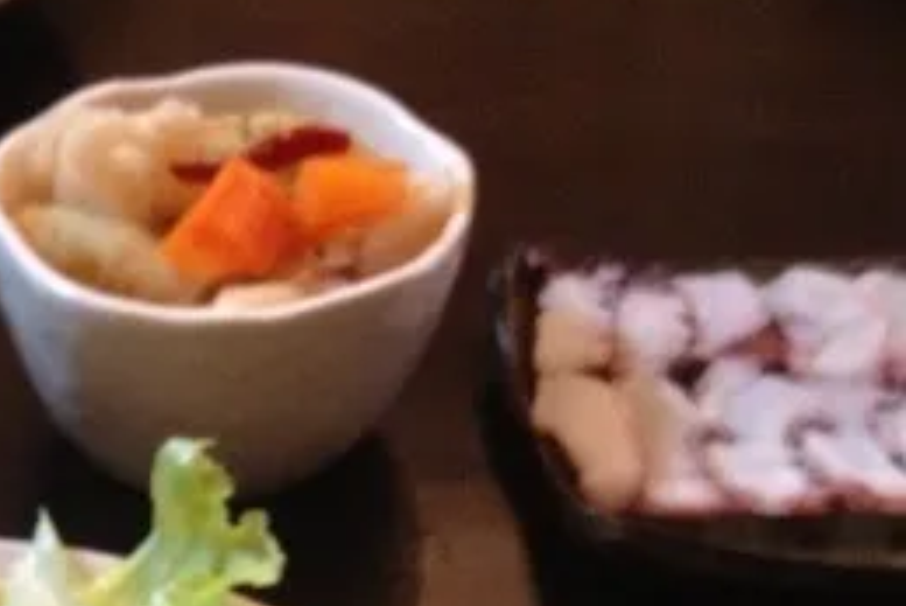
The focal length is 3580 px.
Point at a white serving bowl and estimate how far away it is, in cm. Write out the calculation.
Position in the image: (225, 355)
Endpoints: (22, 355), (466, 243)
Size in pixels = √((466 - 22)² + (355 - 243)²) = 458 px
True size ≈ 10.8 cm
Depth = focal length · true size / size in pixels = 3580 · 10.8 / 458 = 84.4 cm
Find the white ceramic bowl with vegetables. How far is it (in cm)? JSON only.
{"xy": [225, 260], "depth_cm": 84.0}
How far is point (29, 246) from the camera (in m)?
0.847
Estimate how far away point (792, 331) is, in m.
0.900
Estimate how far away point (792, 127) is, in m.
1.015
